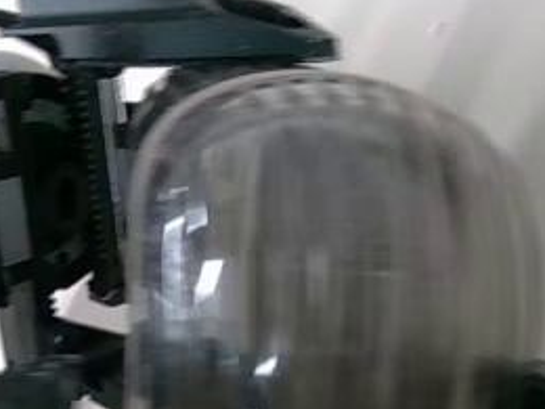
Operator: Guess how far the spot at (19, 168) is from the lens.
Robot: 16.8 centimeters
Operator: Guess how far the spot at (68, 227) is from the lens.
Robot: 17.9 centimeters
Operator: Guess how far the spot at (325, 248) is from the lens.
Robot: 8.3 centimeters
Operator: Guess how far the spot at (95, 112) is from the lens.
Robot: 18.0 centimeters
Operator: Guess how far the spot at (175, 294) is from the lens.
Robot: 8.4 centimeters
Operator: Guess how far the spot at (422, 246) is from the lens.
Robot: 8.6 centimeters
